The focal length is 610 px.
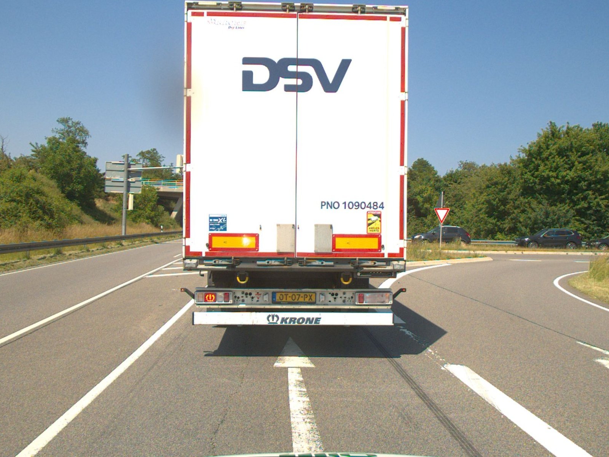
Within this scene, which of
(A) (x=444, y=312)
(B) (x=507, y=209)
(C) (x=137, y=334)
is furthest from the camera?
(B) (x=507, y=209)

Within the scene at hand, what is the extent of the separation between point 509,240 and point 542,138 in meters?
10.8

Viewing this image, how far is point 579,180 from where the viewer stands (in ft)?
171

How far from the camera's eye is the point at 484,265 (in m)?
26.5

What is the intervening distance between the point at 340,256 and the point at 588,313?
24.2 ft

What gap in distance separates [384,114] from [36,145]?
74509 mm

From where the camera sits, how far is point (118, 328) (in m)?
9.16

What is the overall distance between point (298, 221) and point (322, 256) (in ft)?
2.02

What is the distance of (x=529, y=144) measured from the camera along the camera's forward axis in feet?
173

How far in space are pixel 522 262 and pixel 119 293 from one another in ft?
69.4

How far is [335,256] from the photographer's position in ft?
22.9

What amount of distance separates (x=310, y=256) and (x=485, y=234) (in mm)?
52717

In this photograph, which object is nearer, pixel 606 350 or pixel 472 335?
pixel 606 350

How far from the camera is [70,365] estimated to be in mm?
6623

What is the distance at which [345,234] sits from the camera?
24.1 feet

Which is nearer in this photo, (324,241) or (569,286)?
(324,241)

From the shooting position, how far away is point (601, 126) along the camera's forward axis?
5552 cm

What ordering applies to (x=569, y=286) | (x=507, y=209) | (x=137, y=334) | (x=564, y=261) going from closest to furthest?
1. (x=137, y=334)
2. (x=569, y=286)
3. (x=564, y=261)
4. (x=507, y=209)

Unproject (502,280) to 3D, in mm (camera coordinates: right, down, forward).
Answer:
(6270, 1569, 19585)

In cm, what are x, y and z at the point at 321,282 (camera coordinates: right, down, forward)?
(28, 85, 1023)

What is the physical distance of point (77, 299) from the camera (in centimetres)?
1248

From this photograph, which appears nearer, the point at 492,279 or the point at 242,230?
the point at 242,230

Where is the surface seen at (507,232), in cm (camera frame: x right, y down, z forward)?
(1895, 37, 5783)
